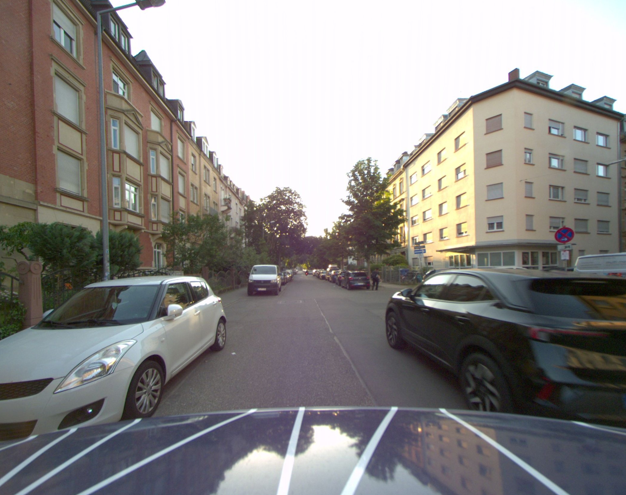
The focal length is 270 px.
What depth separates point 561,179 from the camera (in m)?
25.9

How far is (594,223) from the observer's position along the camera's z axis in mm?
27806

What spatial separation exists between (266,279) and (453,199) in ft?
72.9

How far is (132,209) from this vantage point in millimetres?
18239

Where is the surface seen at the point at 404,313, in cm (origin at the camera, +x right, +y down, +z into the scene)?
(153, 112, 460)

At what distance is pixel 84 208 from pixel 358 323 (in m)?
15.1

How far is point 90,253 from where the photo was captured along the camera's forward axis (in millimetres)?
7032

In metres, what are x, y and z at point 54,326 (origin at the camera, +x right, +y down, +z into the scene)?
(-3.18, 0.97, 3.16)

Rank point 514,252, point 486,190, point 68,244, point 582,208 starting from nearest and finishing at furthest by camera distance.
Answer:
point 68,244
point 514,252
point 486,190
point 582,208

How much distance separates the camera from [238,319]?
9.10 metres

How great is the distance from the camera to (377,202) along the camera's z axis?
2259 cm

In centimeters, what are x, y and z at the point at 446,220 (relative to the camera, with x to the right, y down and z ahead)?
(1418, -280, 3019)

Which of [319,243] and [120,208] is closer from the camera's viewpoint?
[120,208]

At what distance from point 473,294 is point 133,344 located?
384cm

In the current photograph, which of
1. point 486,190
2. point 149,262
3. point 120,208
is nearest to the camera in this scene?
point 120,208

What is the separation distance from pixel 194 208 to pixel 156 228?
9.26 meters

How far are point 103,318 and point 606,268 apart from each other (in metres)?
14.8

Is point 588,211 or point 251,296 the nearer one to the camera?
point 251,296

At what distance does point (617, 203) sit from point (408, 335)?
3920 centimetres

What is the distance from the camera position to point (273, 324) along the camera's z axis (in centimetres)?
794

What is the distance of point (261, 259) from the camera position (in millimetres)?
34924

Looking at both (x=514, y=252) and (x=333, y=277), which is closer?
(x=514, y=252)

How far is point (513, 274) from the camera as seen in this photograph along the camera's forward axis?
17.9m
